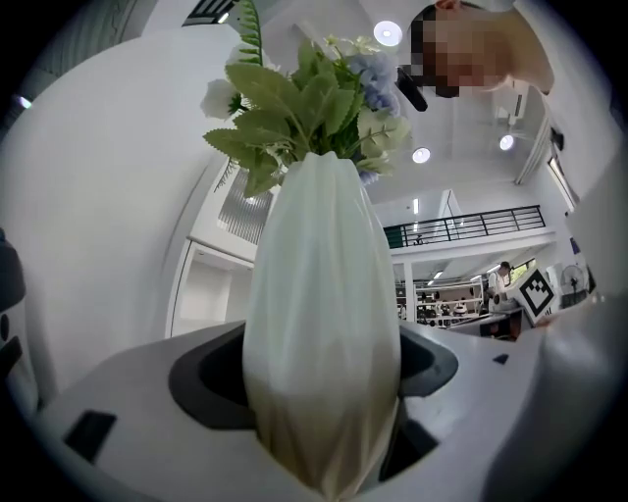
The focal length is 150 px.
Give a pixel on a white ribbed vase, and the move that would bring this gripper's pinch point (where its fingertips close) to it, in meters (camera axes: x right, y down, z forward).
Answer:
(319,324), offset (-0.006, -0.016, -0.039)

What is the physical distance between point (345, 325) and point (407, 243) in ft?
16.650

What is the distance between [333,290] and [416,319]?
5.031 m

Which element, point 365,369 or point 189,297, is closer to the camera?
point 365,369

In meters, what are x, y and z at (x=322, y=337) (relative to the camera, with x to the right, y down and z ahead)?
(0.003, 0.044, 0.069)

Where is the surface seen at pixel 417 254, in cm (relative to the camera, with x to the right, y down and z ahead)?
(303.7, 10.5, 395.0)

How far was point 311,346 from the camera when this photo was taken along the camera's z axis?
0.068 m

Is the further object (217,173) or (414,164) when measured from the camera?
(414,164)

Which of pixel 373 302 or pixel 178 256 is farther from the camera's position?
pixel 178 256

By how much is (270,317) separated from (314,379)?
0.134 feet

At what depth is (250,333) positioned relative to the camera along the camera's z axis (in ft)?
0.243

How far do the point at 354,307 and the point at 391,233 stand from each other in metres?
5.125

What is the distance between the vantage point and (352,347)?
6.8 centimetres

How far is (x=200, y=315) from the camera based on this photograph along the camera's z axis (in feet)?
1.554

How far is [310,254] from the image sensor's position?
8.1cm

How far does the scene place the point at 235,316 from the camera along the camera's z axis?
0.503m

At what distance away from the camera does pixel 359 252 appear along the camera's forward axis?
0.274ft

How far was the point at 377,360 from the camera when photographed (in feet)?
0.222
